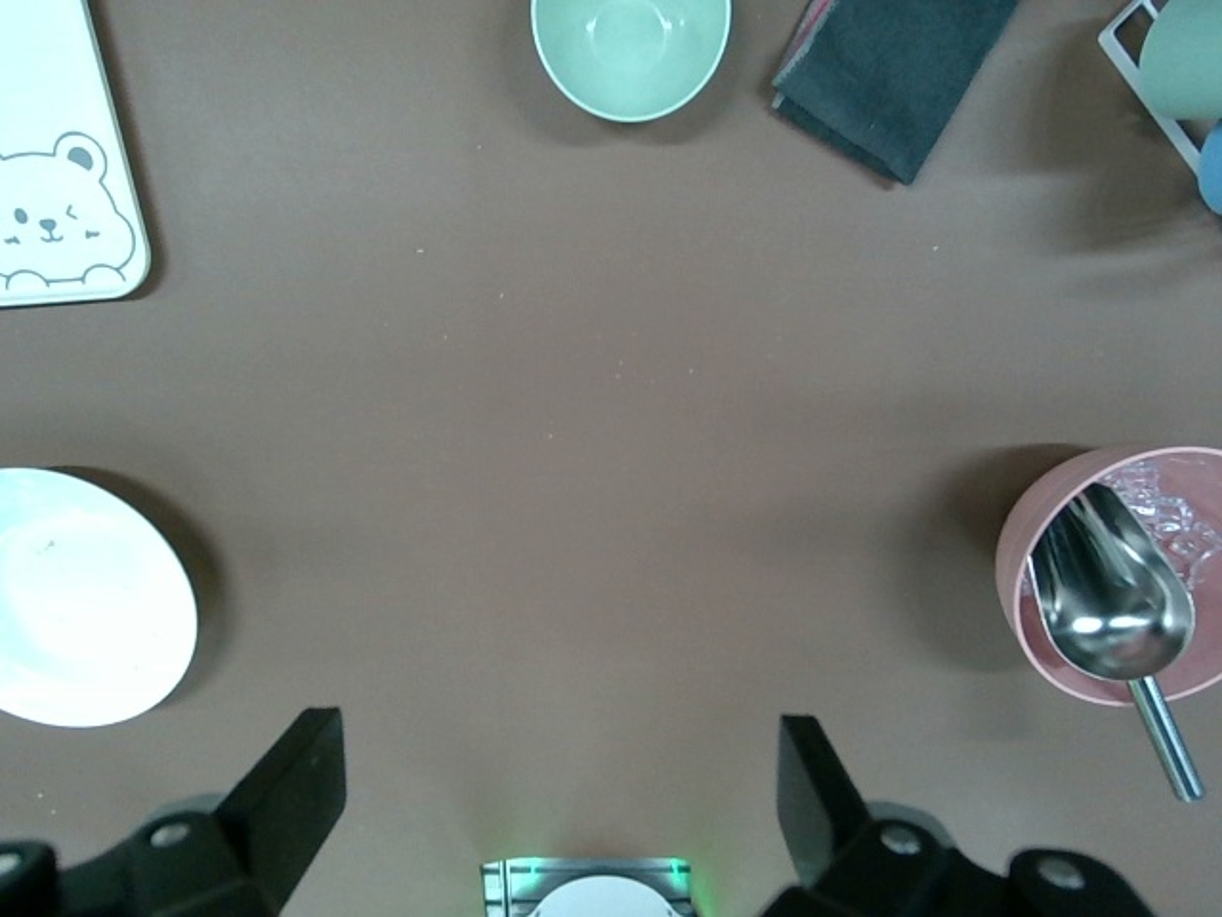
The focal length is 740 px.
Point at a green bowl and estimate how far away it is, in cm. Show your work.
Pixel: (631, 58)
Edge pixels: (543, 61), (718, 61)
Size in pixels = 718 - 543 = 175 px
True size ~ 11.4 cm
Distance = focal length * true size / size in pixels = 740 * 11.4 / 175 = 48.2 cm
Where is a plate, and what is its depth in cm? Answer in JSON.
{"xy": [96, 591], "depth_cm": 59.7}
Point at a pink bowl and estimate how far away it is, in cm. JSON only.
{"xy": [1190, 469], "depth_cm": 54.5}
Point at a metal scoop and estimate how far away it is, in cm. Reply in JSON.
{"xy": [1117, 612], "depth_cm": 53.2}
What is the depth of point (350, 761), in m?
0.657
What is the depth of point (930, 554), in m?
0.607
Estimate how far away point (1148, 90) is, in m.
0.492
